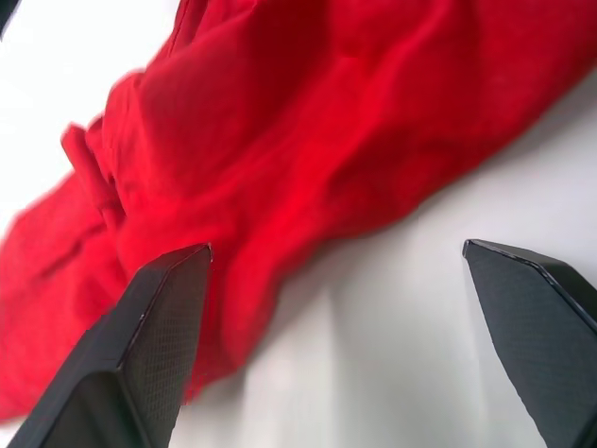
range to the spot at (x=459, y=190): 10.6 centimeters.
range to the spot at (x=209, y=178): 12.1 centimeters.
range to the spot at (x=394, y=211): 10.3 centimeters.
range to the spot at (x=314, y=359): 11.8 centimeters.
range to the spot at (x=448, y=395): 9.5 centimeters.
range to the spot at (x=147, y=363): 6.3 centimeters.
